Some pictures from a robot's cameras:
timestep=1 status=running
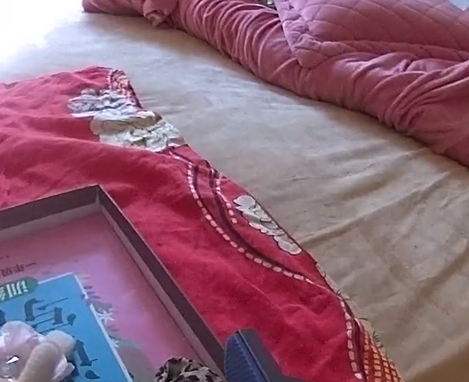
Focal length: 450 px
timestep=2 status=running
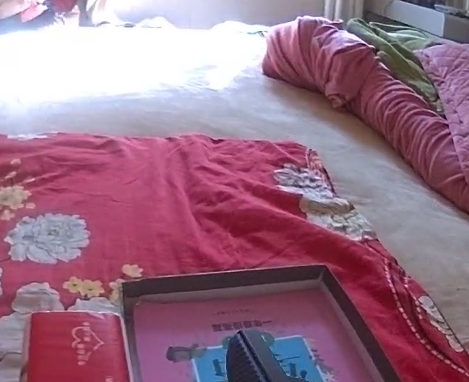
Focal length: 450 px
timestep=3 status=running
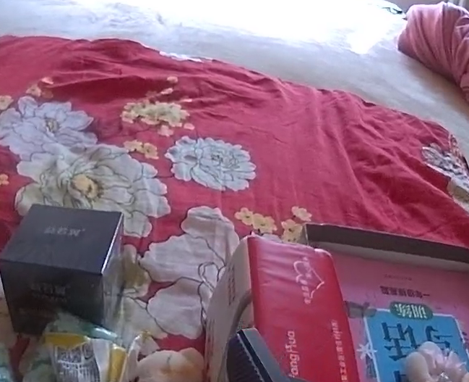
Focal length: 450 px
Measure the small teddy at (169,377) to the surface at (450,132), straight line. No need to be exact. 71 cm
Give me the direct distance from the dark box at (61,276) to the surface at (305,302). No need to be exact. 15 cm
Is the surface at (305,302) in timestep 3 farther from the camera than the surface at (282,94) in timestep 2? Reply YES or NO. NO
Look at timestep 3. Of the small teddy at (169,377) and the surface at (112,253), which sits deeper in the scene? The surface at (112,253)
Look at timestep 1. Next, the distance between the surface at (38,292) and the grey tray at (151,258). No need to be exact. 9 cm
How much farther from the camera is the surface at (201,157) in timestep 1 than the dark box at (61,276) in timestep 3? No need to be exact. 24 cm
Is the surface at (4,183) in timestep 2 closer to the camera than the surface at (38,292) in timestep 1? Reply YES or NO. NO
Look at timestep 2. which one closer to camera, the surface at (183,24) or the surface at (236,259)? The surface at (236,259)
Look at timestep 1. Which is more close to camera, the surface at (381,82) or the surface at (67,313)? The surface at (67,313)
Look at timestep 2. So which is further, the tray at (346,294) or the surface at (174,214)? The surface at (174,214)
